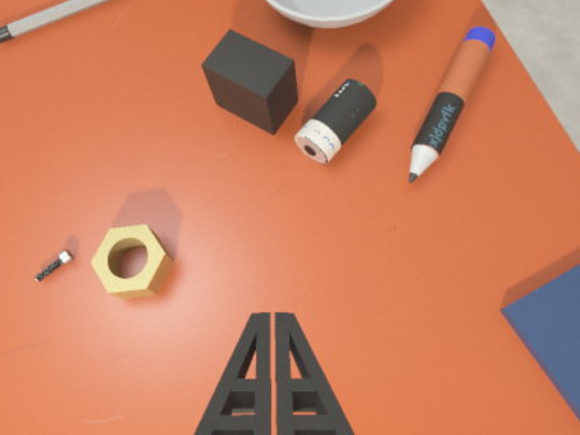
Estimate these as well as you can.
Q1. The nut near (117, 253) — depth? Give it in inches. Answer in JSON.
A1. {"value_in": 11.8}

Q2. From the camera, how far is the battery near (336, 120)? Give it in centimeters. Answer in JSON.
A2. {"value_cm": 30.3}

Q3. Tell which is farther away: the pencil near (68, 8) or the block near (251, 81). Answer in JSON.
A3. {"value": "pencil"}

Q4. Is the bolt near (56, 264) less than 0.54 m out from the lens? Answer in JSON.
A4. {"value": true}

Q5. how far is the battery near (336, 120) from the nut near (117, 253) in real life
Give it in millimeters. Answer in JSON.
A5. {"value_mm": 154}

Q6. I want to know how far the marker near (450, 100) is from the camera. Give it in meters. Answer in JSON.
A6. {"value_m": 0.310}

